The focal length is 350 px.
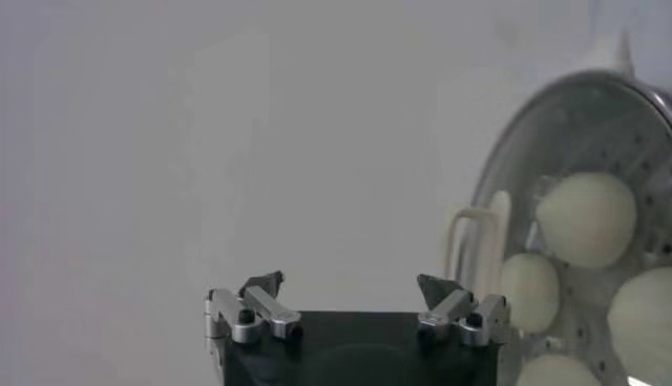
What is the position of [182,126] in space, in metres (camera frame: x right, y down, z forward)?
(-0.272, -0.119, 0.602)

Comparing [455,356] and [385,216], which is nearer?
[455,356]

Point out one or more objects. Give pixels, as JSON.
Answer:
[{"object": "covered steamer", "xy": [504, 178]}]

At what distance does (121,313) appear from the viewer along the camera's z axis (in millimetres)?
601

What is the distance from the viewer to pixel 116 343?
59.6 cm

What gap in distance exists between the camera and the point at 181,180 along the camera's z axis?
60.5cm

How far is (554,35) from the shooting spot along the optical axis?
56.5 cm

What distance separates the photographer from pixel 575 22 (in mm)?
566

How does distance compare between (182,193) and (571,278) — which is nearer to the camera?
(571,278)

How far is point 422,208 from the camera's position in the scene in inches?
22.39

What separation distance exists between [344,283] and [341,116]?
279 mm

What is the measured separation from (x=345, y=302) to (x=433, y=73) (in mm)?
404

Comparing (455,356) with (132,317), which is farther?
(132,317)

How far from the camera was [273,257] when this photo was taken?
0.585 m

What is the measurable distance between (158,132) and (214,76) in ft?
0.462

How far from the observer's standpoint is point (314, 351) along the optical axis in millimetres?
140

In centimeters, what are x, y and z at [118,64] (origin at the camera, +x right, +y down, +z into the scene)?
(-38.7, -22.9, 60.3)
